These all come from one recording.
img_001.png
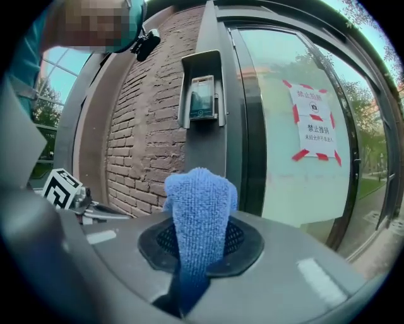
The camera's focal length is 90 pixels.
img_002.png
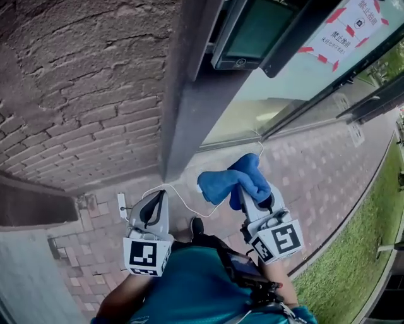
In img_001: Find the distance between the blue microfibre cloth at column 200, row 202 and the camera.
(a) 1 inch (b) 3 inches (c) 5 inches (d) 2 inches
(d) 2 inches
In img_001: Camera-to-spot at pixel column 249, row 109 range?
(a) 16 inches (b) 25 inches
(a) 16 inches
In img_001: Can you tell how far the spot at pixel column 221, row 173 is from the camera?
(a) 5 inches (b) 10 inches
(b) 10 inches
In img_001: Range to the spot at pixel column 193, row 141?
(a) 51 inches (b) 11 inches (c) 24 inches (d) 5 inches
(b) 11 inches
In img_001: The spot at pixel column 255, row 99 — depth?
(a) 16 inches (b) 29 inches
(a) 16 inches
